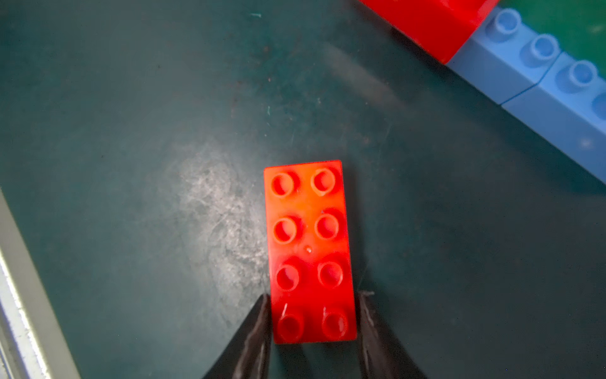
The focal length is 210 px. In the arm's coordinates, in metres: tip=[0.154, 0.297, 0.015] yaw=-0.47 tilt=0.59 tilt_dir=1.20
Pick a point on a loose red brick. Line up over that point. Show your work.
Loose red brick: at (309, 252)
Spot straight below the gripper: (306, 308)
Gap right in the image ≈ 0.002 m
Gap up in the image ≈ 0.025 m
Image right, in the arm's axes = (cos(yaw), sin(yaw)) = (cos(-0.47), sin(-0.47)) = (0.892, -0.453)
Image up, in the arm's axes = (-sin(yaw), cos(yaw)) = (0.453, 0.892)
Move = gap right · image right + gap up · image up = 0.002 · (0.892, -0.453) + 0.025 · (0.453, 0.892) = (0.013, 0.021) m
New position = tip + move = (0.154, 0.297) + (0.013, 0.021) = (0.167, 0.318) m
Length of the move = √(0.013² + 0.021²) = 0.025 m
Lined up to begin with (within 0.02 m)? 0.025 ≥ 0.02, so no
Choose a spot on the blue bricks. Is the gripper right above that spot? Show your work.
Blue bricks: at (543, 84)
Spot straight below the gripper: (306, 308)
Gap right in the image ≈ 0.094 m
Gap up in the image ≈ 0.088 m
Image right, in the arm's axes = (cos(yaw), sin(yaw)) = (cos(-0.47), sin(-0.47)) = (0.892, -0.453)
Image up, in the arm's axes = (-sin(yaw), cos(yaw)) = (0.453, 0.892)
Move = gap right · image right + gap up · image up = 0.094 · (0.892, -0.453) + 0.088 · (0.453, 0.892) = (0.124, 0.036) m
New position = tip + move = (0.154, 0.297) + (0.124, 0.036) = (0.278, 0.333) m
Length of the move = √(0.124² + 0.036²) = 0.129 m
Lined up (within 0.02 m)? 0.129 ≥ 0.02, so no
